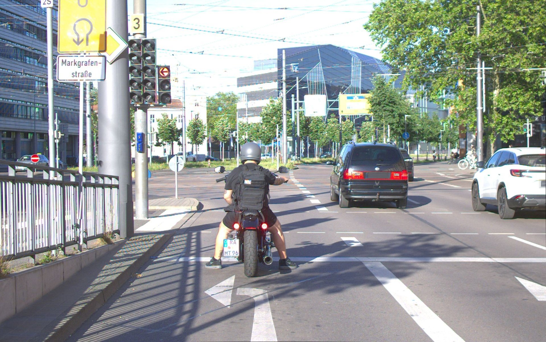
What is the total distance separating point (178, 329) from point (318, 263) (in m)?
4.93

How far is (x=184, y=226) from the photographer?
1832 cm

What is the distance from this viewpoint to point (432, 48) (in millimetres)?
71609

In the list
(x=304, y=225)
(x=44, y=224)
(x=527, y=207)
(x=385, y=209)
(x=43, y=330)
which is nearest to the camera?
(x=43, y=330)

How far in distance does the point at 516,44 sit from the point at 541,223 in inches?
2044

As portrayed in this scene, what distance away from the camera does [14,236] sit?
27.4ft

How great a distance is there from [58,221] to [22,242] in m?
1.62

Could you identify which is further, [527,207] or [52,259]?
[527,207]

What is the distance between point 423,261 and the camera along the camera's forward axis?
13.3 meters

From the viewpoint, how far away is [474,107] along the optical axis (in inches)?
2837

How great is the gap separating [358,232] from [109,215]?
5.60 meters

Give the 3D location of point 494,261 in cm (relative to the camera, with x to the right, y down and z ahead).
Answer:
(307, 128, 1344)

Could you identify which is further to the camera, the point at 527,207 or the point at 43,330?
the point at 527,207

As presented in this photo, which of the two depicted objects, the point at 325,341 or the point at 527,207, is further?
the point at 527,207

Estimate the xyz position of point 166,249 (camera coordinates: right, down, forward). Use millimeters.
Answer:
(-1568, 1212, 14609)

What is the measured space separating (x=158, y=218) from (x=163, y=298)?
1055 cm

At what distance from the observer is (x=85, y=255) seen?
11.3 metres

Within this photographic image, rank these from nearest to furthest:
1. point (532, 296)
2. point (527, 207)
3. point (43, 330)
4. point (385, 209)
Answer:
1. point (43, 330)
2. point (532, 296)
3. point (527, 207)
4. point (385, 209)

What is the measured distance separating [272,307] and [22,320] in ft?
8.43

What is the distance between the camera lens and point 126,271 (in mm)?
11173

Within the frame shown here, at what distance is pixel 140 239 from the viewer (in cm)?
1497

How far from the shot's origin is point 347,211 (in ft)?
76.5

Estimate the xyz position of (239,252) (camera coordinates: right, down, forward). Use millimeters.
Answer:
(-367, 987, 11457)
